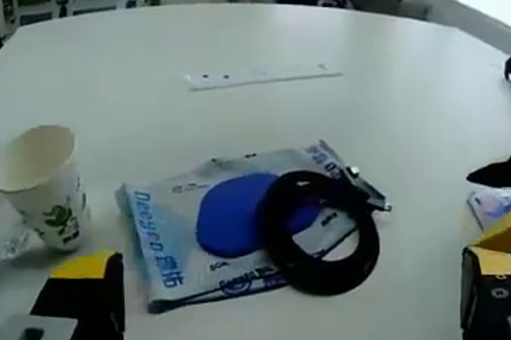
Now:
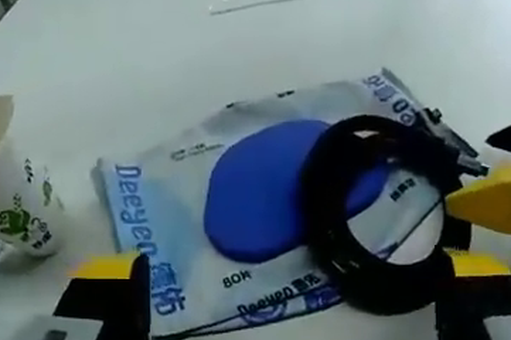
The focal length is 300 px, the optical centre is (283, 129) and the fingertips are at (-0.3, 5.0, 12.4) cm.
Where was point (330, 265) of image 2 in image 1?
[280, 261]
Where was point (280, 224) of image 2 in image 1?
[246, 235]
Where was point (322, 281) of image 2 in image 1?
[274, 270]
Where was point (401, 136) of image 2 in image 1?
[328, 186]
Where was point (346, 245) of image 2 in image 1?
[291, 250]
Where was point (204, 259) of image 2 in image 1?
[196, 254]
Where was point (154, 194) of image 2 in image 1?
[161, 212]
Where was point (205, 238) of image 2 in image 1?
[197, 242]
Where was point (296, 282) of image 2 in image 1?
[257, 270]
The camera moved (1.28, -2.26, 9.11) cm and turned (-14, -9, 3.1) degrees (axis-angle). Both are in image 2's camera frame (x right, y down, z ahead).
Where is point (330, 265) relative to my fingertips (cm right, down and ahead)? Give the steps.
In image 1: (280, 261)
Lens distortion: noticeable, but triangulation still works here
With the camera's turn undone = (280, 261) rotated by (14, 9, -3.1) degrees = (331, 180)
Shift in y = 180 − 265 = -85 px
Pixels from centre = 180 − 129 = 51 px
Depth = (focal length × move down − pixels from centre × move ahead) ÷ shift = (300 × (-2.26) − 51 × 9.11) ÷ (-85) = (-678 − 464.61) ÷ (-85) = -1142.61 ÷ (-85) = 13.4 cm
Right of the camera ≈ 2.3 cm
Down from the camera ≈ 6.6 cm
From the fingertips = (right, down, depth) − fingertips = (2.3, 6.6, 13.4) − (-0.3, 5.0, 12.4) = (2.6, 1.6, 1.0) cm
Is that point where the fingertips would close? maybe
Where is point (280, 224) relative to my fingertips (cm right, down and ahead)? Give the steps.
In image 1: (246, 235)
Lens distortion: small
With the camera's turn undone = (246, 235) rotated by (14, 9, -3.1) degrees = (298, 158)
Shift in y = 158 − 224 = -66 px
Pixels from centre = 158 − 129 = 29 px
Depth = (focal length × move down − pixels from centre × move ahead) ÷ shift = (300 × (-2.26) − 29 × 9.11) ÷ (-66) = (-678 − 264.19) ÷ (-66) = -942.19 ÷ (-66) = 14.3 cm
Right of the camera ≈ -0.1 cm
Down from the camera ≈ 4.7 cm
From the fingertips = (right, down, depth) − fingertips = (-0.1, 4.7, 14.3) − (-0.3, 5.0, 12.4) = (0.2, -0.3, 1.9) cm
Is that point where the fingertips would close? no
